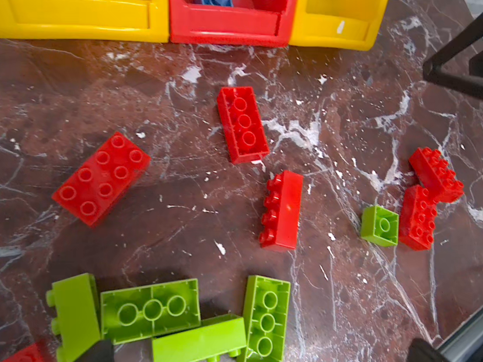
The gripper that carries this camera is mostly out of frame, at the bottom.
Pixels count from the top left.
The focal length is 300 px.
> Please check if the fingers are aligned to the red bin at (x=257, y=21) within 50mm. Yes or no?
No.
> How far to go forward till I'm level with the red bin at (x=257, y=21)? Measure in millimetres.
258mm.
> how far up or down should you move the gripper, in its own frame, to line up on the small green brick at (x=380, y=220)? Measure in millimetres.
77mm down.
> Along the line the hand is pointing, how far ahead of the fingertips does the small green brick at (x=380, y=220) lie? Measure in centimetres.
19.7cm.
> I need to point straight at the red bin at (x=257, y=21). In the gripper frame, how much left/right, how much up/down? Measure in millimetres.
1mm right; 95mm up.
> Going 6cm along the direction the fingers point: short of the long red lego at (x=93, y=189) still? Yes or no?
Yes.
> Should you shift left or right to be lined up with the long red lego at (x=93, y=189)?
Left.
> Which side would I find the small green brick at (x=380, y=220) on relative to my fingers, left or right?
Right.
